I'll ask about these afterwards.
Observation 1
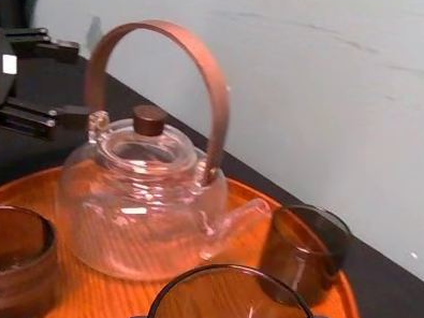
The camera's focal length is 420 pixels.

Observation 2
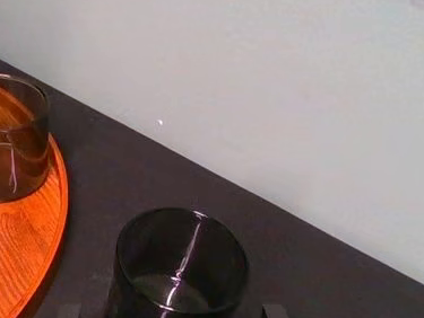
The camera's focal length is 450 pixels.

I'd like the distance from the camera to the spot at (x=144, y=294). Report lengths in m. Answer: 0.191 metres
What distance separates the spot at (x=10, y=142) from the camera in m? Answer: 0.253 metres
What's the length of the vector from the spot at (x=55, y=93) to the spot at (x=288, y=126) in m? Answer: 0.224 metres
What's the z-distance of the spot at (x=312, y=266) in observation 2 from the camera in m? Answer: 0.316 metres
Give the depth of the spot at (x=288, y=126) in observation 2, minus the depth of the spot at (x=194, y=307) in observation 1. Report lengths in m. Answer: 0.147 metres
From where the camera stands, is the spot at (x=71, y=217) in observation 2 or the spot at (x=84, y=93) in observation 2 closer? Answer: the spot at (x=71, y=217) in observation 2
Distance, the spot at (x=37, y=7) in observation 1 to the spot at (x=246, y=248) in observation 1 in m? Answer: 0.838 metres
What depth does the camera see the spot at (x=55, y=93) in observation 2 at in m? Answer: 0.416 metres
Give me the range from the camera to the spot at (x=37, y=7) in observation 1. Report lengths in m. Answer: 0.979 metres
